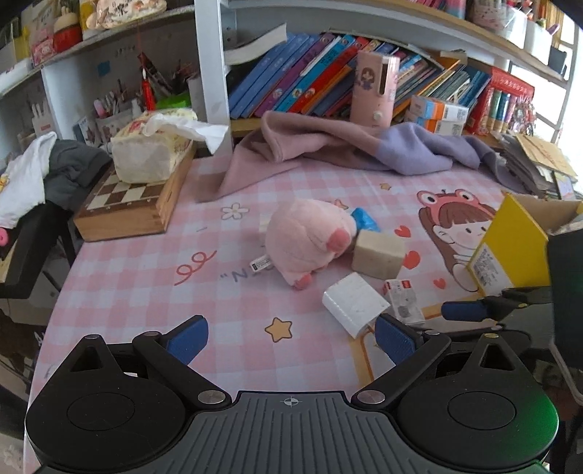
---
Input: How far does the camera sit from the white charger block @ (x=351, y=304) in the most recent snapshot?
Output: 241 millimeters
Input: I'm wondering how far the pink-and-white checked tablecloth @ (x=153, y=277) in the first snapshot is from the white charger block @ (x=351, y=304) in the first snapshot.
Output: 224 millimeters
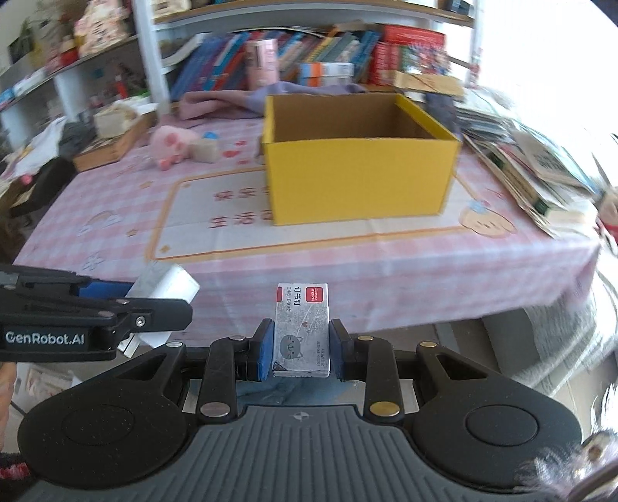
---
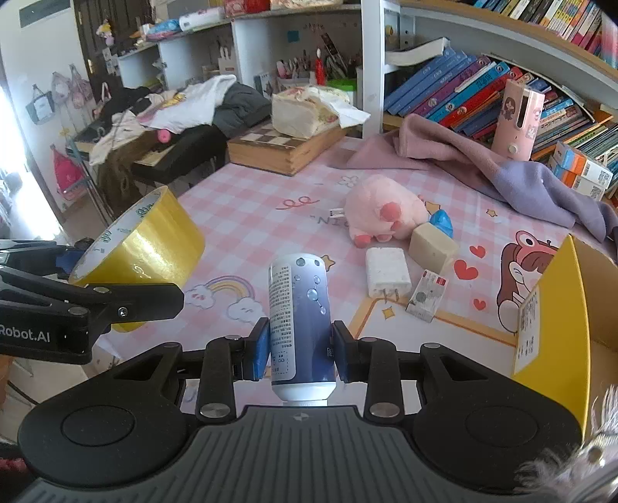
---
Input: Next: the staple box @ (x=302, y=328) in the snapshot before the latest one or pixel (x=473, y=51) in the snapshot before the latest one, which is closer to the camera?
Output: the staple box @ (x=302, y=328) in the snapshot before the latest one
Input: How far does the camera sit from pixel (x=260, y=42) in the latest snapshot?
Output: 699 millimeters
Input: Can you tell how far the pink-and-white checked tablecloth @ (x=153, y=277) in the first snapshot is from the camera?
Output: 290 millimeters
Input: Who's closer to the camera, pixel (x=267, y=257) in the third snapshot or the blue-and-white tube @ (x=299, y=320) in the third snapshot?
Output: the blue-and-white tube @ (x=299, y=320) in the third snapshot
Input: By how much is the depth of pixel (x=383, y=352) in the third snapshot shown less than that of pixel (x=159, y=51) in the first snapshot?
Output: 429 millimeters
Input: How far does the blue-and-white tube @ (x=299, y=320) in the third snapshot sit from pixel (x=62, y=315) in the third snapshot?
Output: 97 millimeters
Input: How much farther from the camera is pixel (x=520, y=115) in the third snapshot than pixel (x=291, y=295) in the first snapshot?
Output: 74 millimeters
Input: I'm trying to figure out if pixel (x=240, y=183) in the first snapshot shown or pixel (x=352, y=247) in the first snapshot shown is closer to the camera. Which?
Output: pixel (x=352, y=247) in the first snapshot shown
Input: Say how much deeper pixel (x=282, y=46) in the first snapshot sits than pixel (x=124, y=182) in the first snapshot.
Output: 80 millimeters
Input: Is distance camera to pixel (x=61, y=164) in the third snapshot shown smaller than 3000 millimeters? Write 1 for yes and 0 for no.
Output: 1
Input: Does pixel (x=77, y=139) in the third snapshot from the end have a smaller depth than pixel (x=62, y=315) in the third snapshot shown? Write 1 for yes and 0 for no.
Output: 0
